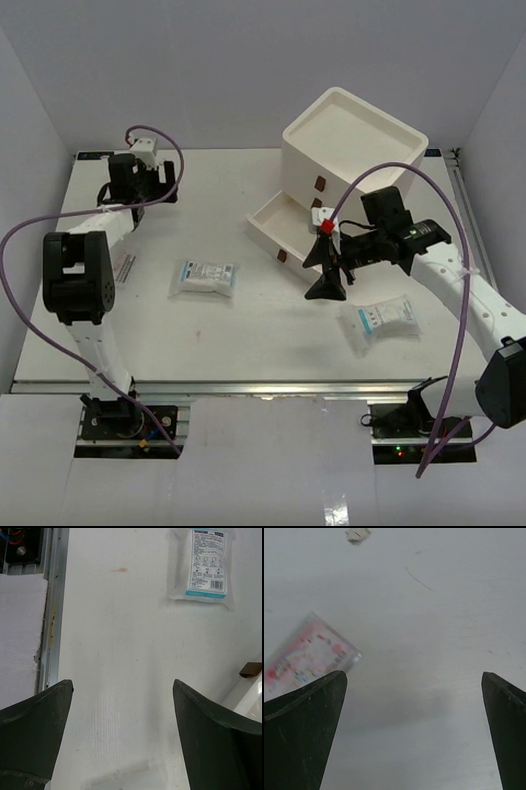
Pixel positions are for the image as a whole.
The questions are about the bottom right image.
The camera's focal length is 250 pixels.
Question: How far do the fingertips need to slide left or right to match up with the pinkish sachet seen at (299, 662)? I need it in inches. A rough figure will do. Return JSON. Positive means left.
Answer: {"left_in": 4}

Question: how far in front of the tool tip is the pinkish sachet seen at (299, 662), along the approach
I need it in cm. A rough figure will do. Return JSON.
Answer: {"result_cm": 6}

